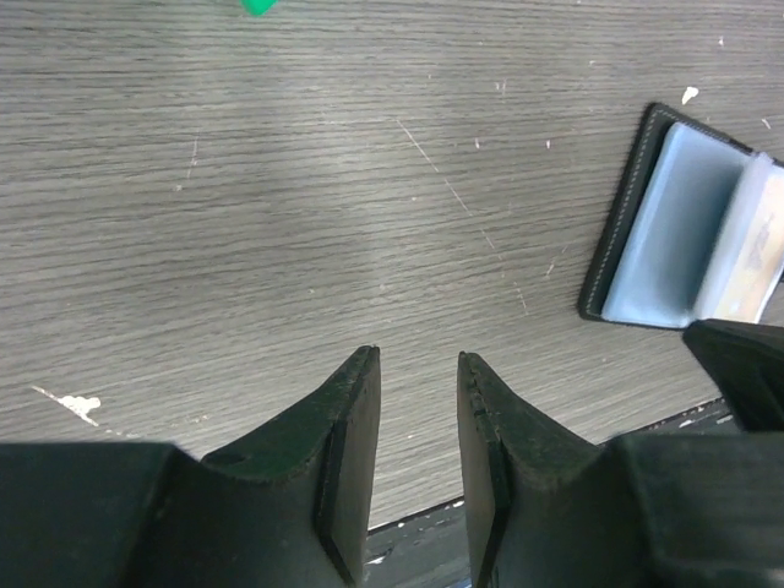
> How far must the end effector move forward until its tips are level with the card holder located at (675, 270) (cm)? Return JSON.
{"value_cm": 10.7}
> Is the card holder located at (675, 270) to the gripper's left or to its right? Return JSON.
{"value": "right"}
